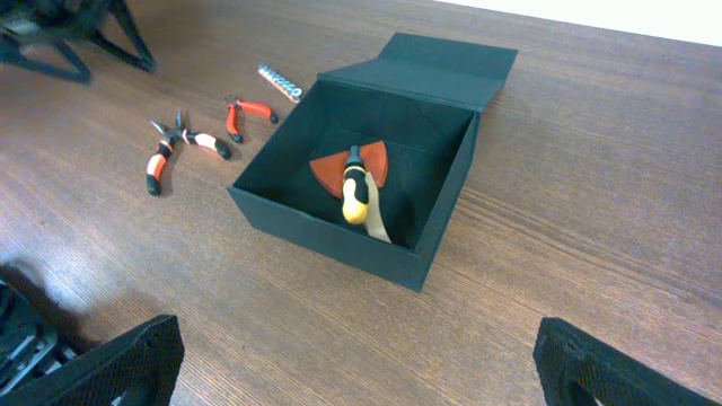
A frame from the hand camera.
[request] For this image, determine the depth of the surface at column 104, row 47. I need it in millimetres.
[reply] 312 millimetres
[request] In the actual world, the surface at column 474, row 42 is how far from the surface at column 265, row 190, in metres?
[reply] 0.419 metres
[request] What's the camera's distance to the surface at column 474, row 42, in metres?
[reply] 0.588 metres
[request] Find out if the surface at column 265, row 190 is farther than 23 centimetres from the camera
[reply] Yes
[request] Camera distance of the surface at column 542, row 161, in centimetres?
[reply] 43.2 centimetres
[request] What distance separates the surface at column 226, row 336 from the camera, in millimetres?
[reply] 358 millimetres
